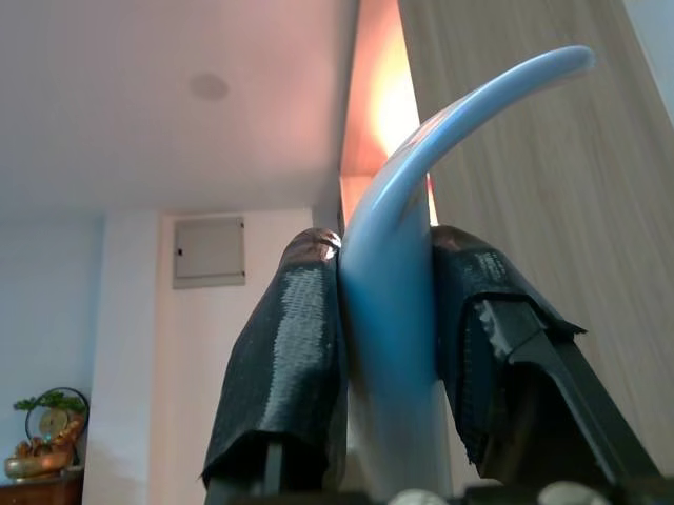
Does pixel (416, 36) sit beyond the 60 inches mark from the camera?

No.

please estimate depth for pixel (409, 197)
Tell me briefly.

The distance from the camera to pixel (409, 197) is 2.9 inches.

Could you estimate how far pixel (381, 181) is from the camera? Tell me briefly.

In camera coordinates, pixel (381, 181) has a depth of 3.0 inches.

What's the camera depth reading for pixel (360, 300)? Tell me briefly.

The image puts pixel (360, 300) at a depth of 3.0 inches.

So how far away from us is pixel (439, 239) in this picture? Tell me briefly.

The range from the camera to pixel (439, 239) is 3.1 inches.

